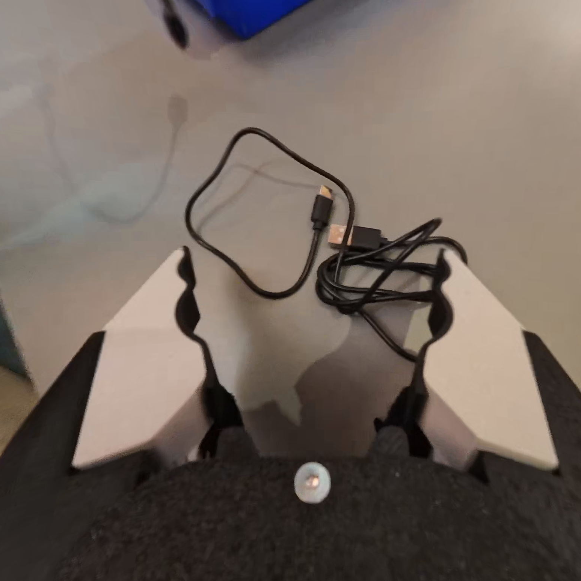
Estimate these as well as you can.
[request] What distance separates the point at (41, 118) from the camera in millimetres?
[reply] That's 219 mm.
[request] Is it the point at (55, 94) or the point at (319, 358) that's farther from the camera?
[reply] That would be the point at (55, 94).
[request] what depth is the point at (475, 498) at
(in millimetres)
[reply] Its depth is about 47 mm.
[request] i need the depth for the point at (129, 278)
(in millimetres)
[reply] 179 mm from the camera.
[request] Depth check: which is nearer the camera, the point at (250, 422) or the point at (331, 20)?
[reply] The point at (250, 422) is closer.
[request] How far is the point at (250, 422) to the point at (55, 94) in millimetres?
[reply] They're about 261 mm apart.
